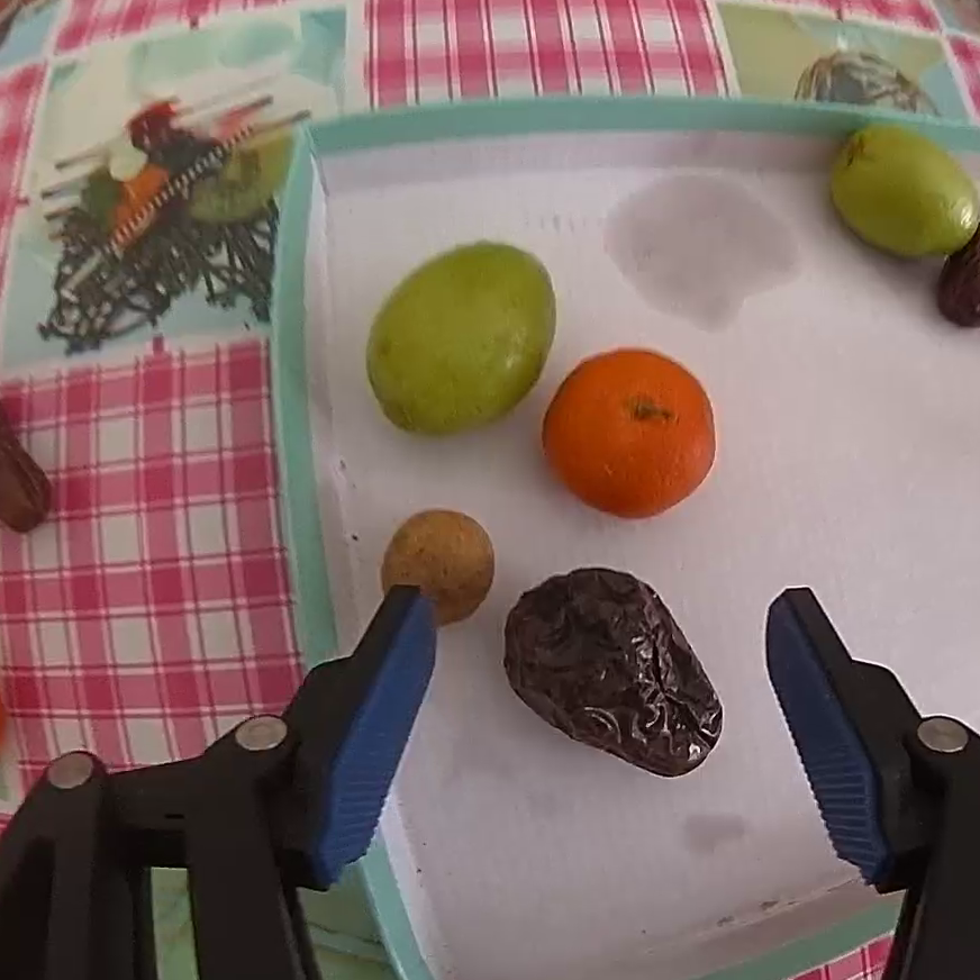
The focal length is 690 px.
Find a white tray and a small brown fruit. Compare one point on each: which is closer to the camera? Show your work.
White tray: pixel (920, 637), depth ≈ 18.0 cm
Small brown fruit: pixel (439, 566), depth ≈ 13.9 cm
Depths: 13.9 < 18.0
Closer: small brown fruit
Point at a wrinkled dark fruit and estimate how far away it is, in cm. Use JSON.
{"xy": [611, 671], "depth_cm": 13.1}
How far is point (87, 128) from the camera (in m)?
0.167
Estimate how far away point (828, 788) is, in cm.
8.1
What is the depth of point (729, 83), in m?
0.217
